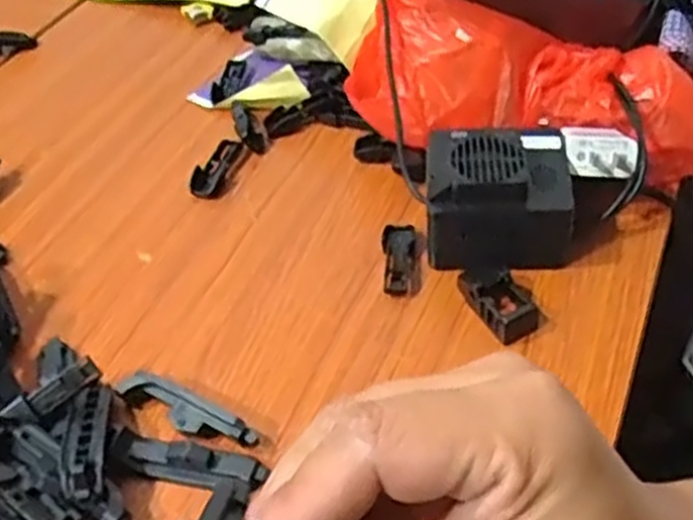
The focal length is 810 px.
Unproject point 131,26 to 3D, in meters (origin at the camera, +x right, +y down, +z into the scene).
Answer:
(-0.172, -0.188, 0.663)

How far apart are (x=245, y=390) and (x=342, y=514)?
0.249 metres

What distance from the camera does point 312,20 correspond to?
0.527 meters

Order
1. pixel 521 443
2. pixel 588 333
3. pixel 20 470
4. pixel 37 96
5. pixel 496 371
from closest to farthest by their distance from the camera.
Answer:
pixel 521 443 → pixel 496 371 → pixel 20 470 → pixel 588 333 → pixel 37 96

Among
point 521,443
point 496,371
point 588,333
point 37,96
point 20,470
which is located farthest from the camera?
point 37,96

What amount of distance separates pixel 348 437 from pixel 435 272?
0.288 meters

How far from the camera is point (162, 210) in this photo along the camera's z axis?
1.661ft

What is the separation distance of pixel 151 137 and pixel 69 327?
0.547 ft

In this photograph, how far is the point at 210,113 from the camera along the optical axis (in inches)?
22.24

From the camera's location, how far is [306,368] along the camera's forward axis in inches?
16.14

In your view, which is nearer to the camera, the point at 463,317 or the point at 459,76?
the point at 463,317

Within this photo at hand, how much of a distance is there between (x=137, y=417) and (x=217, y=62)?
1.011 feet

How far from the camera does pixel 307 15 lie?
528mm

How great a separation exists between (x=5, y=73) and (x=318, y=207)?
11.85 inches

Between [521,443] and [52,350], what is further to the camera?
[52,350]

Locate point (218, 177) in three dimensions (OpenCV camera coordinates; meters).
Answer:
(-0.080, -0.052, 0.517)

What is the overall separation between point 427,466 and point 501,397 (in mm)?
22

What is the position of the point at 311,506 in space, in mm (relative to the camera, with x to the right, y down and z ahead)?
(-7, 49, 161)

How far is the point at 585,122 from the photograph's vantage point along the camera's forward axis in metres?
0.476

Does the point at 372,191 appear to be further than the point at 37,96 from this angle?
No

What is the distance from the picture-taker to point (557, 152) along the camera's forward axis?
44.4cm

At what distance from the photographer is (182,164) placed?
1.745ft

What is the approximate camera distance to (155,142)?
1.814 feet
